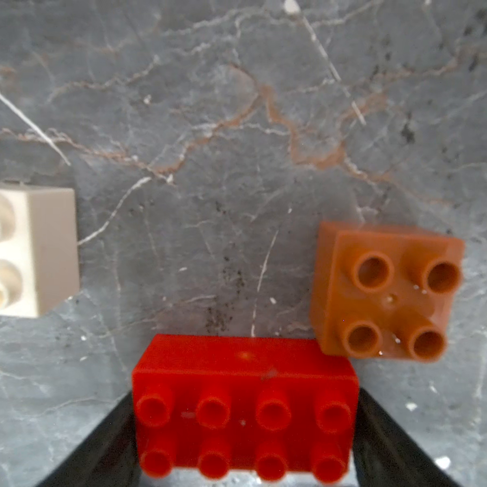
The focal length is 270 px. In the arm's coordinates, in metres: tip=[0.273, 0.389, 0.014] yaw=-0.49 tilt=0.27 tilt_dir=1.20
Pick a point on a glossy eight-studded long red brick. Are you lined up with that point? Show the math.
Glossy eight-studded long red brick: at (244, 416)
Spot straight below the gripper: (254, 399)
Error right in the image ≈ -0.002 m
Error up in the image ≈ 0.008 m (as if seen from straight overhead; perspective puts the point's pixel below the landing spot)
Image right, in the arm's axes = (cos(yaw), sin(yaw)) = (cos(-0.49), sin(-0.49)) = (0.882, -0.471)
Image up, in the arm's axes = (-sin(yaw), cos(yaw)) = (0.471, 0.882)
Move = error right × image right + error up × image up = -0.002 × (0.882, -0.471) + 0.008 × (0.471, 0.882) = (0.002, 0.008) m
New position = tip + move = (0.273, 0.389) + (0.002, 0.008) = (0.275, 0.397) m
Length of the move = √(0.002² + 0.008²) = 0.008 m
Lined up (within 0.02 m)? 0.008 < 0.02, so yes
